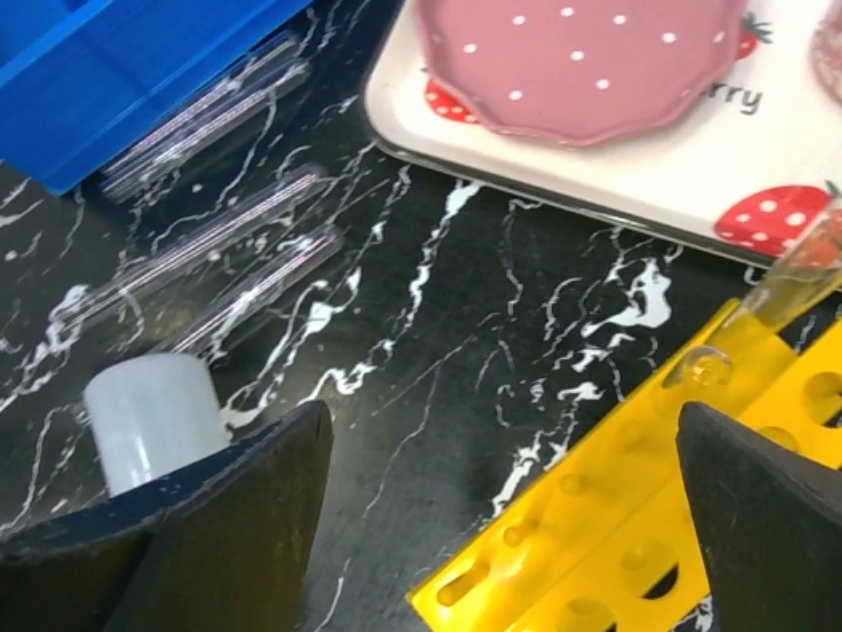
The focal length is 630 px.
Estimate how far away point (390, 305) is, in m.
0.36
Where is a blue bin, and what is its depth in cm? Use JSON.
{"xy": [109, 31], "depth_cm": 33.8}
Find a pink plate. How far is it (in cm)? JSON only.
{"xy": [570, 42], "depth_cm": 37.8}
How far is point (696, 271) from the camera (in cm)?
35.1
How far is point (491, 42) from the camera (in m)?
0.38
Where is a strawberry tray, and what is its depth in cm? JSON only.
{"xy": [730, 182], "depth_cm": 35.8}
